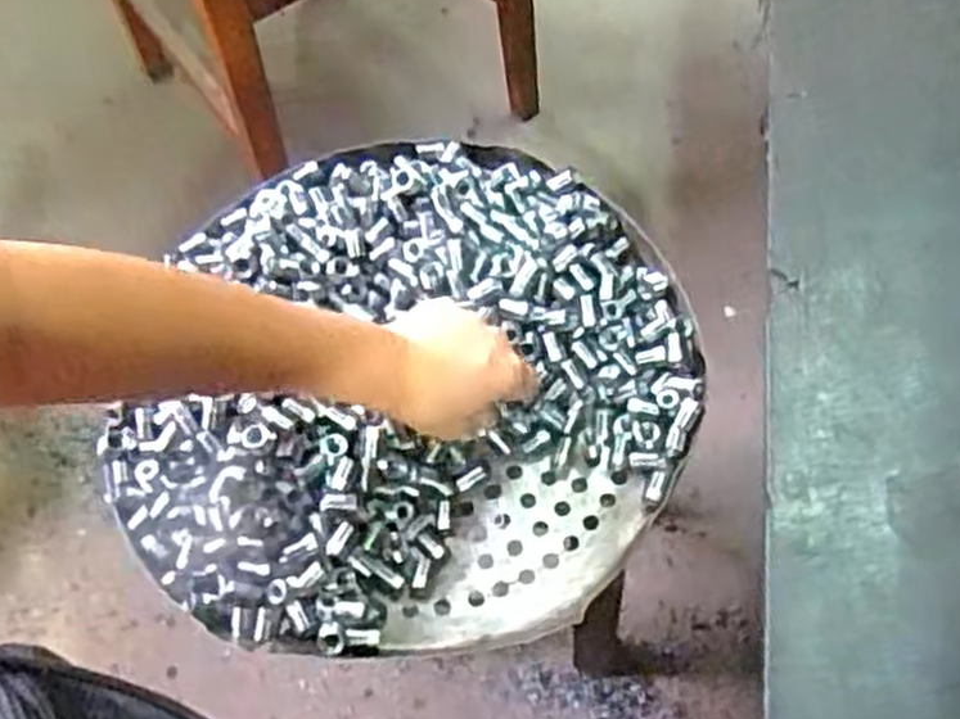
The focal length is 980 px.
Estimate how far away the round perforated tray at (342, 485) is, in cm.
65.0
